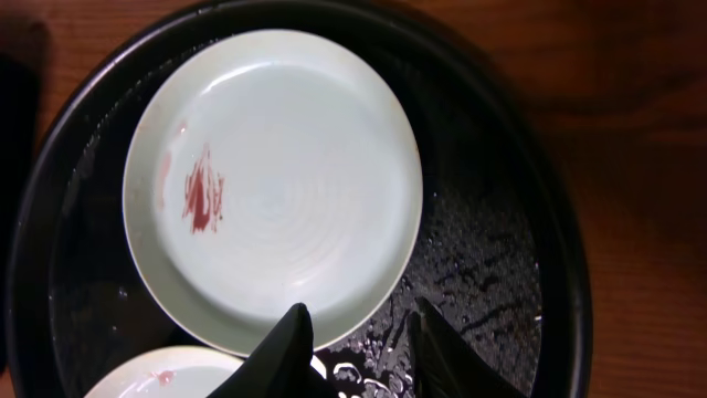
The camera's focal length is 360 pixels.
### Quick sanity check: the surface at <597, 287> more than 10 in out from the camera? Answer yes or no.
No.

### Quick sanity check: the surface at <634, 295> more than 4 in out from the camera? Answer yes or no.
Yes.

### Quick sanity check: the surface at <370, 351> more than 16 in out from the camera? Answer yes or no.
No.

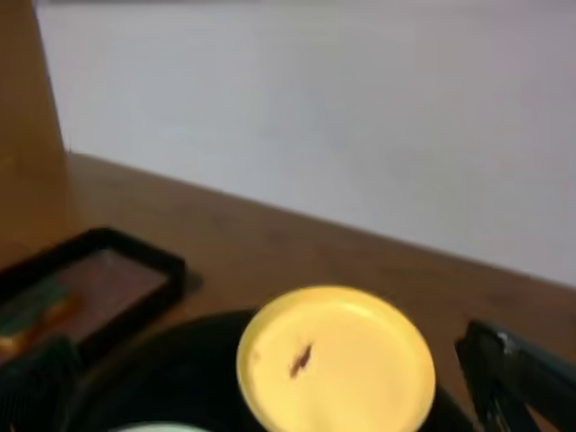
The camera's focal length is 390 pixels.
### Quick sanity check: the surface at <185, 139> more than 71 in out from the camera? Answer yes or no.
No.

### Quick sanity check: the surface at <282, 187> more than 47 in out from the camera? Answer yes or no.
No.

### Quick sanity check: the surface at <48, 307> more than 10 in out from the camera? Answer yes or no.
Yes.

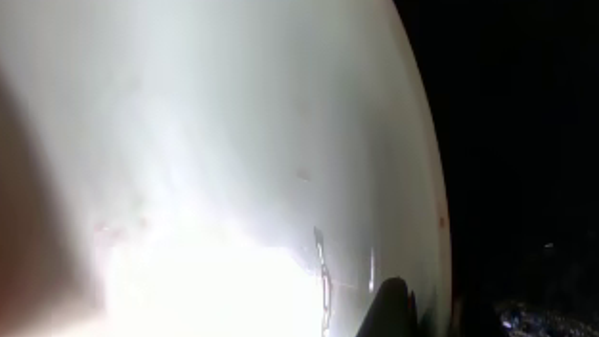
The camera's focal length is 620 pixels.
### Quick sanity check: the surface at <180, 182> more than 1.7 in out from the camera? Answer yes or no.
Yes.

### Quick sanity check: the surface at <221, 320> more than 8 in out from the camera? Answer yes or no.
No.

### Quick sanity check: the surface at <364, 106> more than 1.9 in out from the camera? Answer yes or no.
Yes.

